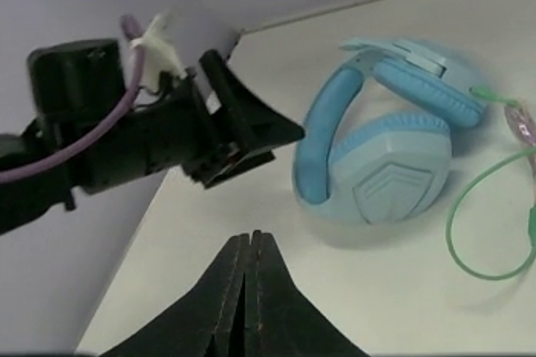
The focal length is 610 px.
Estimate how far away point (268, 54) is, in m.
0.89
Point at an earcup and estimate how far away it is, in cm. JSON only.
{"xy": [409, 81], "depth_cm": 50.2}
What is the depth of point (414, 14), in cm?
69.8
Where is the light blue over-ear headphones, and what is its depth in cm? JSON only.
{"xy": [385, 173], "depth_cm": 47.8}
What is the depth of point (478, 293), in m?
0.45
